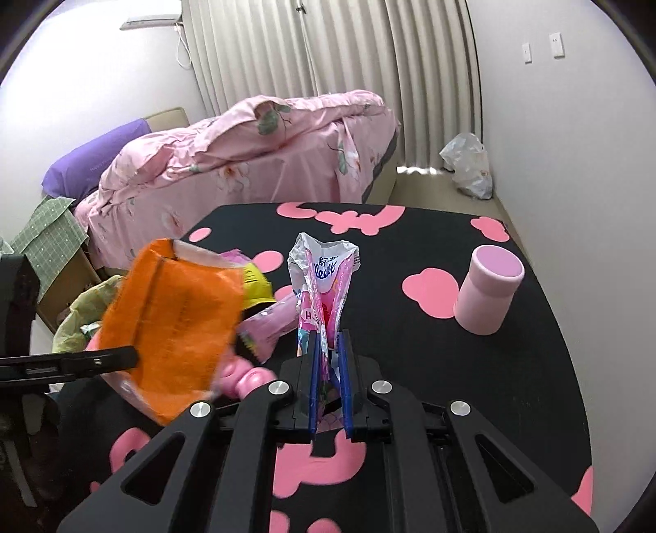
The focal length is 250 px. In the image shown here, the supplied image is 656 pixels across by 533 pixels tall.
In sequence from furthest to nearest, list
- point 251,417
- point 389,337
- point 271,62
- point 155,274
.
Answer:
point 271,62, point 389,337, point 155,274, point 251,417

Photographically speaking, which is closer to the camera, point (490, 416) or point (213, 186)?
point (490, 416)

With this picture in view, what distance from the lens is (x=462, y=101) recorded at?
1.447 m

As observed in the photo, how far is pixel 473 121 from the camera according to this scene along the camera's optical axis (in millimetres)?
1529

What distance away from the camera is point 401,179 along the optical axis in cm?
181.6

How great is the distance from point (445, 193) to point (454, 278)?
1564 mm

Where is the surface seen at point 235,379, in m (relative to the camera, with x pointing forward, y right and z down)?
(0.157, -0.065, 0.072)

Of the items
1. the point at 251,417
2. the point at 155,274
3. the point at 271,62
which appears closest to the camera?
the point at 251,417

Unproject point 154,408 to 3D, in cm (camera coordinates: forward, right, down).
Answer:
(12.7, -12.1, 9.2)

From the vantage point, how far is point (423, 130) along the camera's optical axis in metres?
1.741

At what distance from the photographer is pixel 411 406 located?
2.62 inches

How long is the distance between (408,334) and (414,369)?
0.035 metres

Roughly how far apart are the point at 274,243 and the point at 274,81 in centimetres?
236.4

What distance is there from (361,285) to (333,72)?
2.202 meters

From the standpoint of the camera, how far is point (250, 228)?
379 millimetres

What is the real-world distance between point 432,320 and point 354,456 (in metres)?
0.137

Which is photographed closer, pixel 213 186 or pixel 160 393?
pixel 160 393

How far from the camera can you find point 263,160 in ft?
1.513

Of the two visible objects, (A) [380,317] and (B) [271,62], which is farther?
(B) [271,62]

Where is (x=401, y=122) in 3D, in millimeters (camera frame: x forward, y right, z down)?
(1766, 600, -1273)

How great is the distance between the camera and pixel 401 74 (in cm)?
147.5

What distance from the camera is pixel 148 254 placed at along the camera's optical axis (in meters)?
0.169

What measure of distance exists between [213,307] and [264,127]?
362 mm
